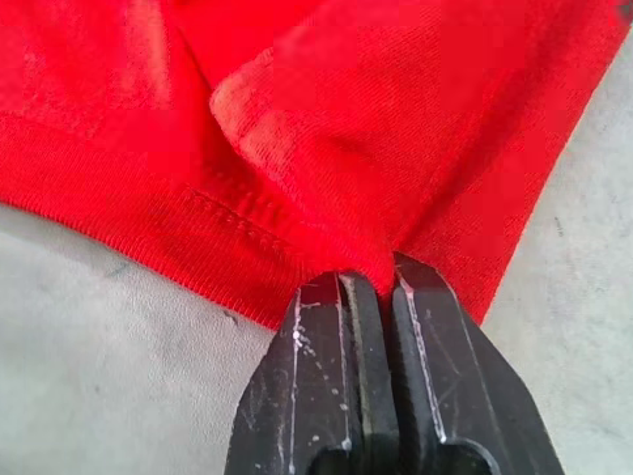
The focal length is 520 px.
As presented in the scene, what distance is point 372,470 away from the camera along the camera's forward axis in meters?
0.059

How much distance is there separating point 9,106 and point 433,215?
89 mm

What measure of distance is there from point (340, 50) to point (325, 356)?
0.057 m

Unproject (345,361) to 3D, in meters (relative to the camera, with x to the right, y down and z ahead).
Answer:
(0.004, 0.016, 0.064)

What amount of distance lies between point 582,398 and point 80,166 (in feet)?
0.373

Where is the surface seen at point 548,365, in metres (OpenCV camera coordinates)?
(0.050, 0.028, 0.110)

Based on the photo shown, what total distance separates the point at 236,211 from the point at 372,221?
0.027 meters

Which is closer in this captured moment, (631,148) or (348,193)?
(348,193)

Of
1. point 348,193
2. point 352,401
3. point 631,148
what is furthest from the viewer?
point 631,148

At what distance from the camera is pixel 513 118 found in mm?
114

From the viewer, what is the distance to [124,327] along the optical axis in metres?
0.104

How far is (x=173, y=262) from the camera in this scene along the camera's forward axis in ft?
0.320

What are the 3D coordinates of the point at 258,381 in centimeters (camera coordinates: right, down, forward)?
(-0.7, 1.8, 6.5)

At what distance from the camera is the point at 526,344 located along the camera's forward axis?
4.39 inches

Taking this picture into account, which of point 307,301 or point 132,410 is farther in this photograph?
point 132,410

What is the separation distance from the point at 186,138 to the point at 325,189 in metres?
0.033

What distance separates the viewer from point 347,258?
0.277 ft

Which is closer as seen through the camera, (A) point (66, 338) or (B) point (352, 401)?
(B) point (352, 401)

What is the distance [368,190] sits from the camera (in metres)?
0.093

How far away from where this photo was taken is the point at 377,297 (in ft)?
0.256

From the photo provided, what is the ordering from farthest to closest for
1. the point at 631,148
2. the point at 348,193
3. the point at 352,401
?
the point at 631,148 → the point at 348,193 → the point at 352,401

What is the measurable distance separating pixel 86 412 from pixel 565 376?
9.9 centimetres

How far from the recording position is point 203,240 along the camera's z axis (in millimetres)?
98
